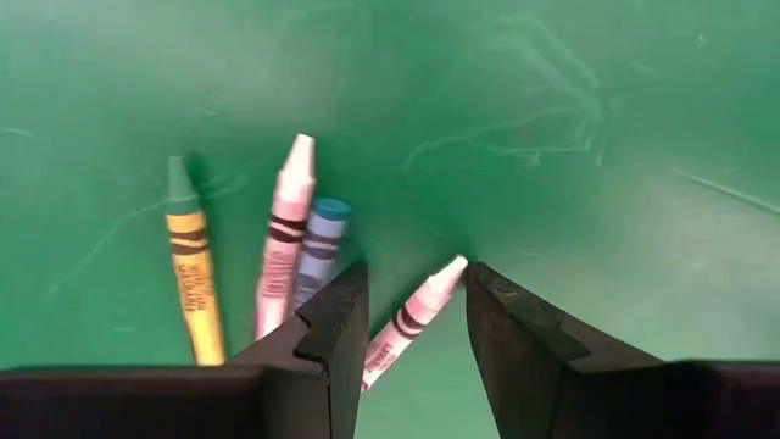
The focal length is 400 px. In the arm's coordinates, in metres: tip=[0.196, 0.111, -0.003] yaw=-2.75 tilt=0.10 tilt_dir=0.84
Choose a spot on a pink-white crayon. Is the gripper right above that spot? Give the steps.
Pink-white crayon: pixel (412, 323)
Spot straight below the gripper: (427, 285)
Offset right in the picture ≈ -0.003 m
Offset up in the picture ≈ -0.011 m
Picture right, in the arm's axes = (cos(yaw), sin(yaw)) = (cos(-2.75), sin(-2.75)) = (-0.924, -0.382)
Picture up, in the arm's axes = (-sin(yaw), cos(yaw)) = (0.382, -0.924)
Move = offset right · picture right + offset up · picture up = -0.003 · (-0.924, -0.382) + (-0.011) · (0.382, -0.924) = (-0.001, 0.011) m
Goal = tip + move = (0.196, 0.111) + (-0.001, 0.011) = (0.195, 0.122) m
Length of the move = √((-0.001)² + 0.011²) = 0.011 m
Lined up (within 0.02 m)? 0.011 < 0.02, so yes
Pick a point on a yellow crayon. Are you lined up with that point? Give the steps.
Yellow crayon: pixel (190, 271)
Spot straight below the gripper: (427, 285)
Offset right in the picture ≈ -0.062 m
Offset up in the picture ≈ 0.006 m
Picture right, in the arm's axes = (cos(yaw), sin(yaw)) = (cos(-2.75), sin(-2.75)) = (-0.924, -0.382)
Picture up, in the arm's axes = (-sin(yaw), cos(yaw)) = (0.382, -0.924)
Move = offset right · picture right + offset up · picture up = -0.062 · (-0.924, -0.382) + 0.006 · (0.382, -0.924) = (0.060, 0.018) m
Goal = tip + move = (0.196, 0.111) + (0.060, 0.018) = (0.256, 0.129) m
Length of the move = √(0.060² + 0.018²) = 0.063 m
Lined up (within 0.02 m)? 0.063 ≥ 0.02, so no
